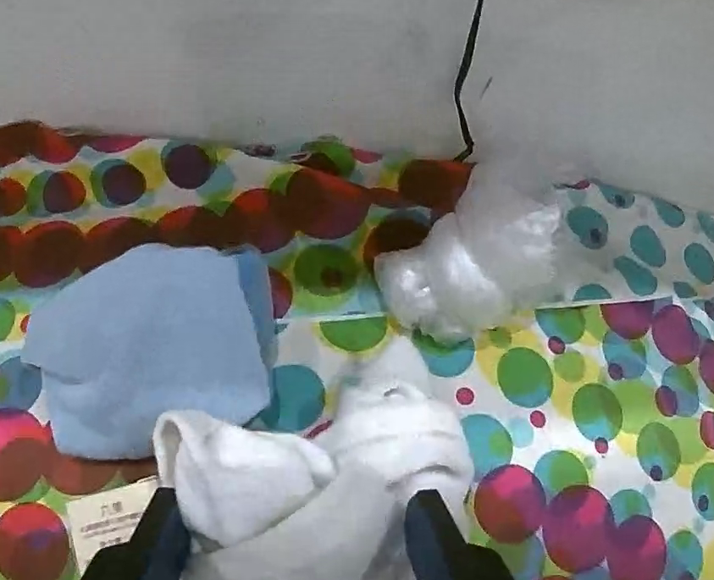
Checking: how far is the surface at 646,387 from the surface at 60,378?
About 21.5 cm.
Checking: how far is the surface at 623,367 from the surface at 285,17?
About 18.6 cm.
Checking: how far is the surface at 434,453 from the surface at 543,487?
About 6.2 cm.
